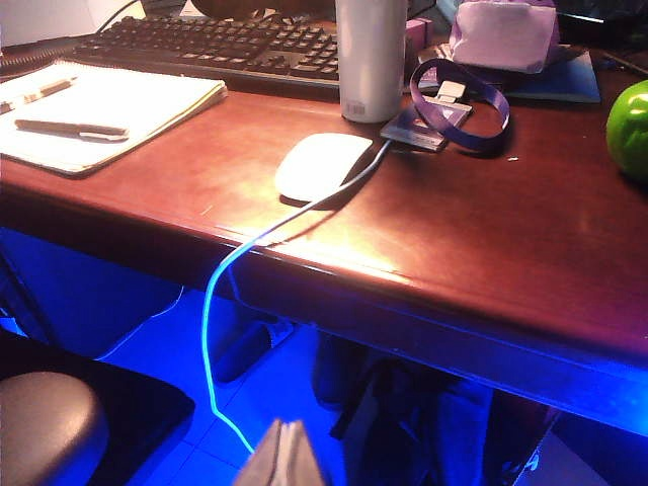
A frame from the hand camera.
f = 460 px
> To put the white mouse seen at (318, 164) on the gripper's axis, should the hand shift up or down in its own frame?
down
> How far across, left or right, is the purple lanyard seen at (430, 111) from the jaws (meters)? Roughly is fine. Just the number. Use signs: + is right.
0.10
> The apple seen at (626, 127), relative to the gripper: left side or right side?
right
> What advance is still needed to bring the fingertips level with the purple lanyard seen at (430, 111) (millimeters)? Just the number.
392
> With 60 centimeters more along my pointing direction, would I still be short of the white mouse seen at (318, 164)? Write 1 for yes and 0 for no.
0
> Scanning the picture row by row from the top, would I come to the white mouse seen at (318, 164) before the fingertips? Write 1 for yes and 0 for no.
1
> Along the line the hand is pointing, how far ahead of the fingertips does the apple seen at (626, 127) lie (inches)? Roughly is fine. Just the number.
11
